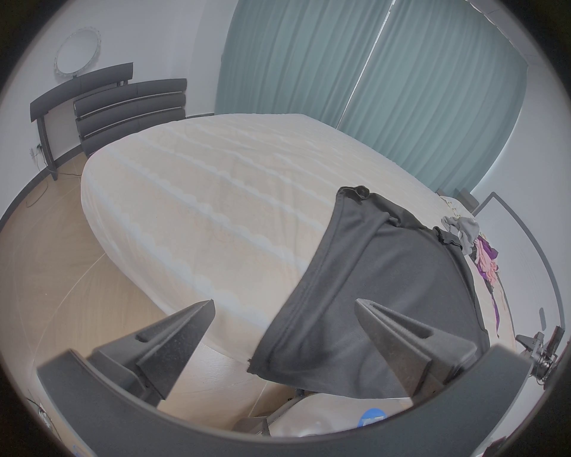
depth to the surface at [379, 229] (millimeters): 266
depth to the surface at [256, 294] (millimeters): 141
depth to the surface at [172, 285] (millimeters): 132
